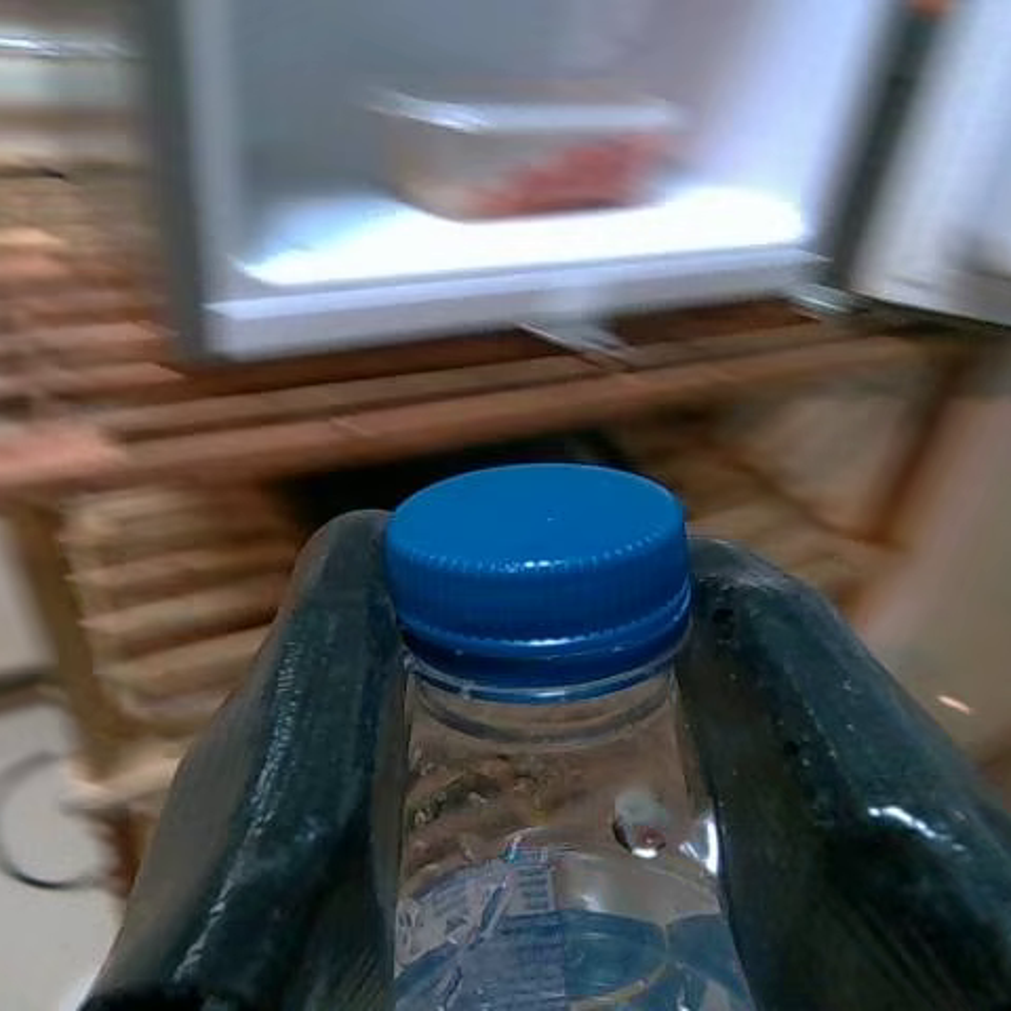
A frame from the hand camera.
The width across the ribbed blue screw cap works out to 27 mm.
